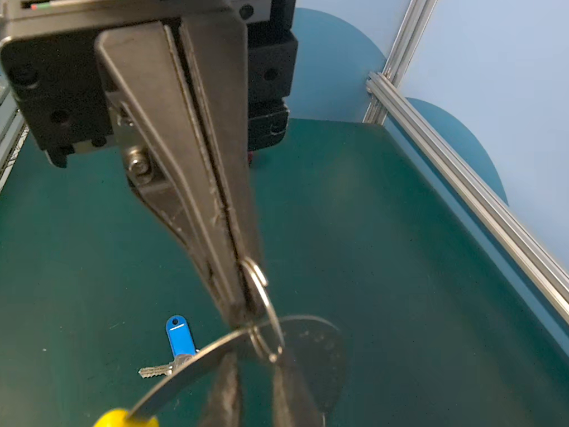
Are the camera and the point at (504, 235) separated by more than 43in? Nope
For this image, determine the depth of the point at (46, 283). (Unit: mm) 404
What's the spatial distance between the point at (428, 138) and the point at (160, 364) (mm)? 565
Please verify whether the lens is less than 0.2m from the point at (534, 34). Nope
